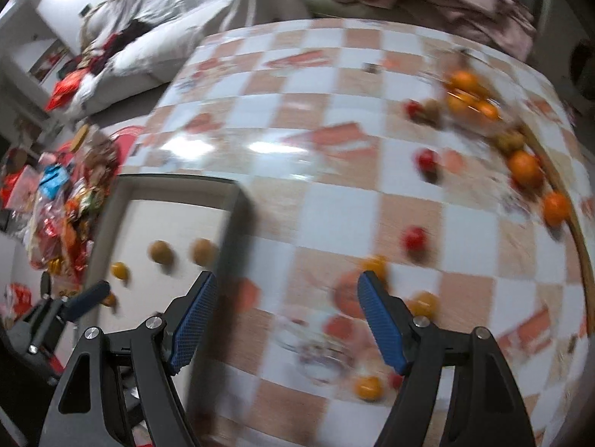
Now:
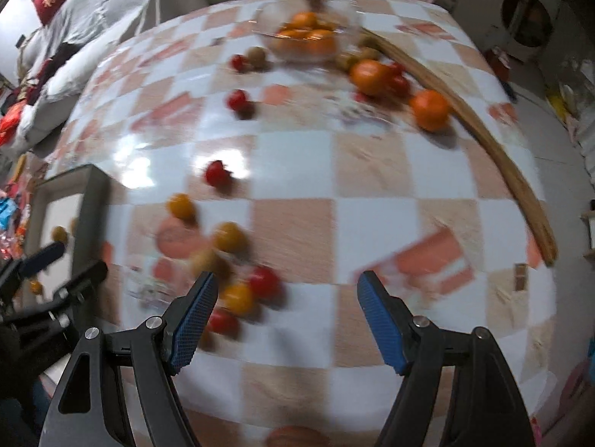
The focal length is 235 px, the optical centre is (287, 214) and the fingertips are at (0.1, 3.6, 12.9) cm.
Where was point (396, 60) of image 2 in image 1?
[533, 149]
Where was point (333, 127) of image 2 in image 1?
[497, 211]
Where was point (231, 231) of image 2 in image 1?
[431, 303]
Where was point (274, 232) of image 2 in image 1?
[455, 303]
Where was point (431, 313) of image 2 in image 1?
[525, 367]
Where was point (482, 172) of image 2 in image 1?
[571, 263]
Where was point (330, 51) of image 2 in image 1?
[495, 129]
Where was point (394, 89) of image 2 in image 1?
[535, 183]
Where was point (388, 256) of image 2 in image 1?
[515, 326]
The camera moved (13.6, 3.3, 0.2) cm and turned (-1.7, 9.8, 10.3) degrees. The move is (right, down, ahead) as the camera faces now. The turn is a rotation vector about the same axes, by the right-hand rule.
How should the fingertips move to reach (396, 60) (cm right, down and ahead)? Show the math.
Same point in image 1: (533, 149)
Lens distortion: too large to triangulate
Depth by eye ≈ 20.3 cm
Right of the camera ≈ 12.5 cm
Down from the camera ≈ -17.4 cm
From the fingertips = (right, down, depth) − fingertips = (12.5, -17.4, 20.3) − (0.1, 3.6, 12.9) = (12.4, -21.0, 7.4) cm
Would closing now pinch that exact spot? no
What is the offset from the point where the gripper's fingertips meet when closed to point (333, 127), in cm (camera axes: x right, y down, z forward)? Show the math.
Same point in image 1: (497, 211)
Lens distortion: too large to triangulate
Depth by eye ≈ 19.5 cm
Right of the camera ≈ 4.1 cm
Down from the camera ≈ -7.7 cm
From the fingertips = (right, down, depth) − fingertips = (4.1, -7.7, 19.5) − (0.1, 3.6, 12.9) = (4.0, -11.3, 6.6) cm
Would closing now pinch that exact spot? no
